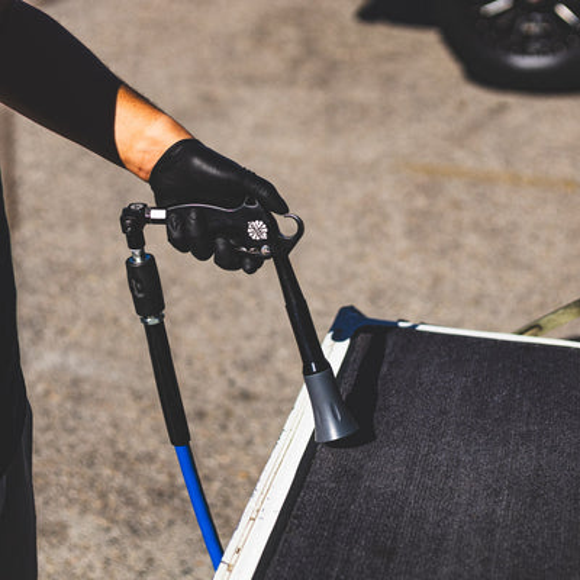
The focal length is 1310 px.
From where this photo was taken, how far away is the black nozzle (feet)?
Answer:
4.0ft
Depth estimate for the tool handle, please. (in feet)
Answer:
4.0ft
How far does the camera sit from the blue hose (feet)?
Answer:
4.2ft
The black glove — depth (feet)?
Answer:
4.0ft
Could you estimate how far the spot at 364,454 is from the camera (feet)?
Answer:
4.1ft
Tell me the distance from the camera to the spot at 425,469. (in feet)
Answer:
4.0ft
